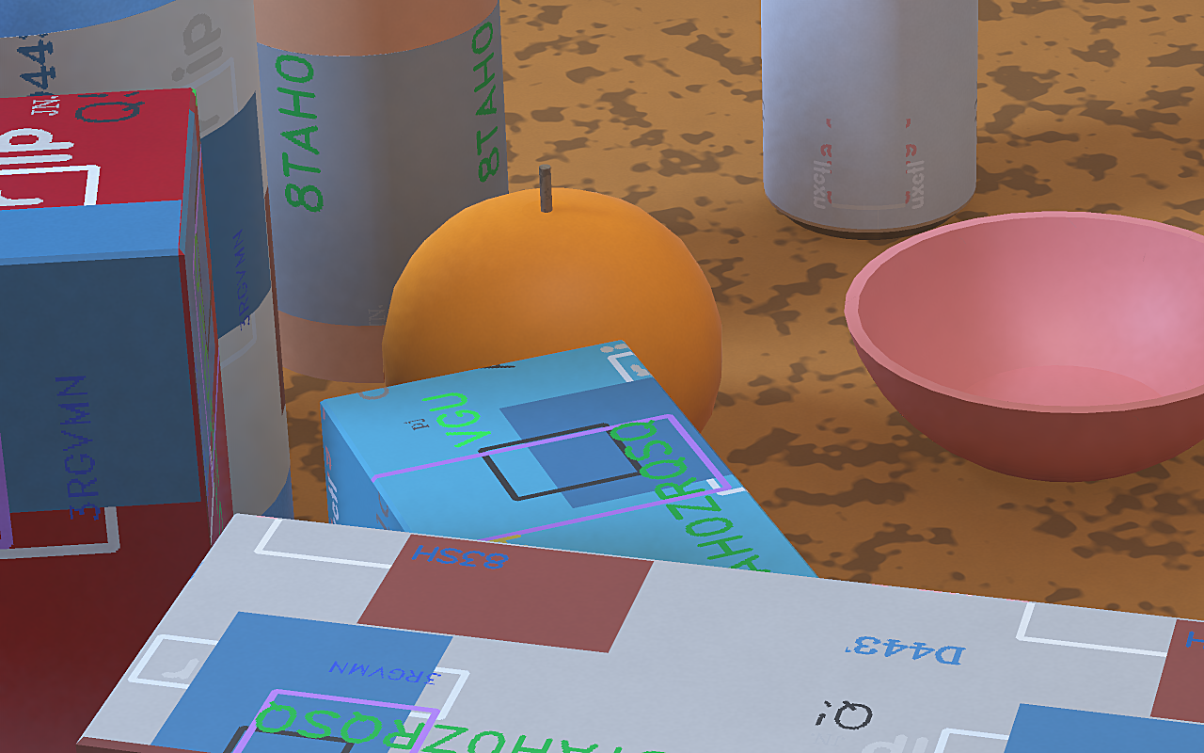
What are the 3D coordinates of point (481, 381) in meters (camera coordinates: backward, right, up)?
(-0.765, -0.023, -0.001)

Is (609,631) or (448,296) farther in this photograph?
(448,296)

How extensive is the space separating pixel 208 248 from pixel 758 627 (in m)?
0.185

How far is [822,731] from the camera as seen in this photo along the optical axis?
0.507 meters

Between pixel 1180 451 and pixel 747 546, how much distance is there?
186mm

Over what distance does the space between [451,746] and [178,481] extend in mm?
142

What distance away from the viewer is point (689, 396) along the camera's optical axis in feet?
2.779

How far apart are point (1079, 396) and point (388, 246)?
0.160 meters

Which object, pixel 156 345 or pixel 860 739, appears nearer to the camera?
pixel 860 739

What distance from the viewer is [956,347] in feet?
2.999

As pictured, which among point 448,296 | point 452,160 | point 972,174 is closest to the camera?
point 448,296

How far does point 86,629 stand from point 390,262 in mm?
276

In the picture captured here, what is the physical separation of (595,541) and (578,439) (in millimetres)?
38

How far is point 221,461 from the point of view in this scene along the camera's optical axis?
2.248 ft

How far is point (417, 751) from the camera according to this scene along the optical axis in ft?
1.660

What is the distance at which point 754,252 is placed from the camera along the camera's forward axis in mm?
982

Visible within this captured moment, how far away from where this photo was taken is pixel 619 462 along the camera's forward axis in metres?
0.736

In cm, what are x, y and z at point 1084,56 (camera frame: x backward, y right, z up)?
(-108.0, 13.0, 8.6)

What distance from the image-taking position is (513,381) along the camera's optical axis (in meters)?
0.765

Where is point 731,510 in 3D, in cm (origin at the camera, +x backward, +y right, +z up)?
(-71.9, 2.3, -2.4)

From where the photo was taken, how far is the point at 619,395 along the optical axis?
75.8 centimetres

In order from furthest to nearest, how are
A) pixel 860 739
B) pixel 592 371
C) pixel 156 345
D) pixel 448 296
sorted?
pixel 448 296, pixel 592 371, pixel 156 345, pixel 860 739
